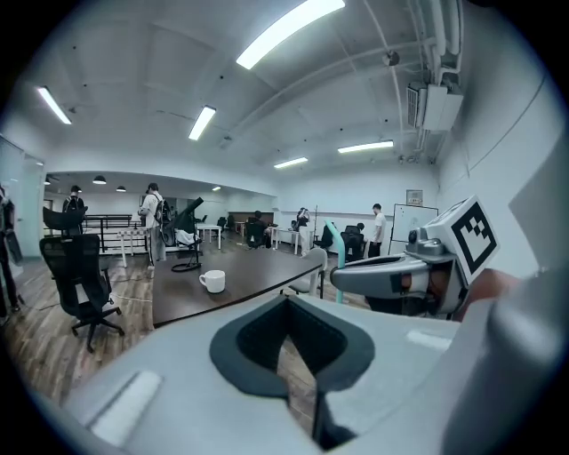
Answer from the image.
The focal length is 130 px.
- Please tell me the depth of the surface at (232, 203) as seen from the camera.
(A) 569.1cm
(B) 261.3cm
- A
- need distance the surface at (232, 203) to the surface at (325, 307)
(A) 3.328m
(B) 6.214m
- B
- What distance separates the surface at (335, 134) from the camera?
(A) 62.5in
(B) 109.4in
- B
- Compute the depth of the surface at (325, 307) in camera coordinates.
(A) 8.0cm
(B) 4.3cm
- A
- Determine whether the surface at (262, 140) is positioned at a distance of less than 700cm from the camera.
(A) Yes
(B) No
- A
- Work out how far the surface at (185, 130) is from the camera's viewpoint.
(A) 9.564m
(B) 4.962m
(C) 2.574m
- C
